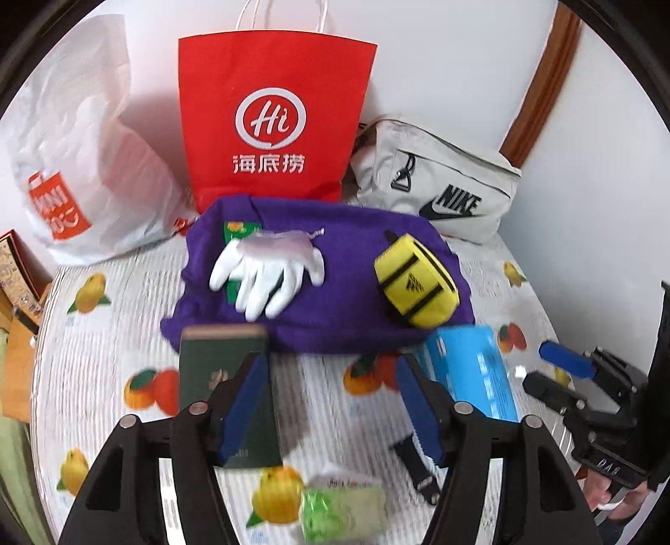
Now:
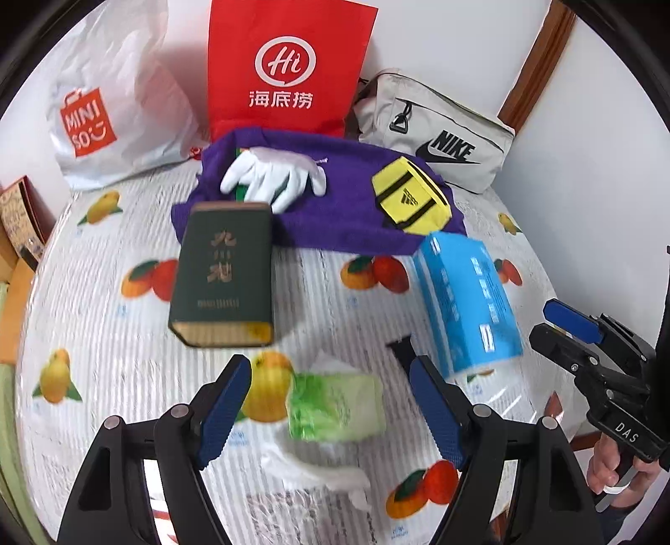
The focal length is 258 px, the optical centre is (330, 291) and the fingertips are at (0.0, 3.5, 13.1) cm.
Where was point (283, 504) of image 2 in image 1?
out of view
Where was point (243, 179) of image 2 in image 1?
[234, 274]
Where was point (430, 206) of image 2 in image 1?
[436, 292]
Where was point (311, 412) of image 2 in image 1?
[321, 521]
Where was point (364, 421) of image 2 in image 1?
[368, 524]
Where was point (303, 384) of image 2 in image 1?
[313, 499]
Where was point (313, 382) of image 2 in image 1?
[322, 498]
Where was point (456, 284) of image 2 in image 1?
[460, 387]
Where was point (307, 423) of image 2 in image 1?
[319, 530]
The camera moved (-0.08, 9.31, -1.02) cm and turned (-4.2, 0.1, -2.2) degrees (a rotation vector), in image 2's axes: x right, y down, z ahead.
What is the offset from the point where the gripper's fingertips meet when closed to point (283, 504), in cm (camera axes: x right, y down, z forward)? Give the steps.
Same point in image 1: out of view, so can't triangulate
Depth ~ 15.2 cm
Right of the camera ~ -3.8 cm
Down from the camera ~ 17.2 cm
Offset = (right, down, depth) - fingertips = (-3.8, 17.2, 15.2) - (0.0, 3.5, 13.1) = (-3.8, 13.7, 2.1) cm
Between the fingers? no
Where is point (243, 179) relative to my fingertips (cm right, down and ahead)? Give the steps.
Same point in image 1: (234, 274)
Lens distortion: too large to triangulate
Depth ~ 27.6 cm
Right of the camera ~ -10.4 cm
Down from the camera ~ -13.5 cm
Offset = (right, down, depth) - fingertips = (-10.4, -13.5, 27.6) - (0.0, 3.5, 13.1) = (-10.4, -17.0, 14.5) cm
Between the fingers? no
